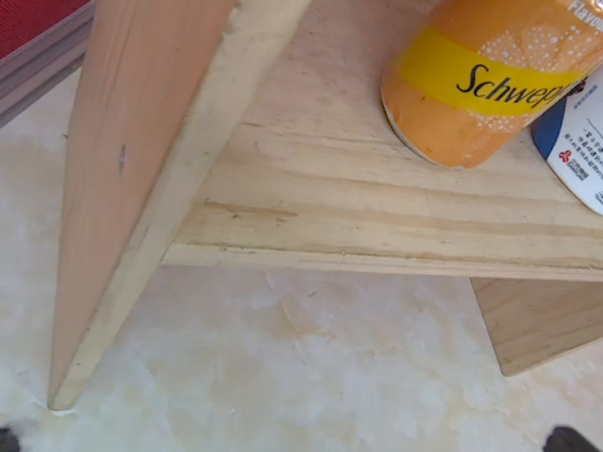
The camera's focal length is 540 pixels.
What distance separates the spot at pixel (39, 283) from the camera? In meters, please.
0.37 meters

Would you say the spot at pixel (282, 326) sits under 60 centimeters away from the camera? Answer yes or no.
yes

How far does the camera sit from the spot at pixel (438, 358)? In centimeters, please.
50 centimeters

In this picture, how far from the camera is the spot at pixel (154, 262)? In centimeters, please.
19 centimeters

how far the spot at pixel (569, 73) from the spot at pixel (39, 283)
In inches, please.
13 inches

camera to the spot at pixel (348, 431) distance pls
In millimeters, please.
431 millimeters

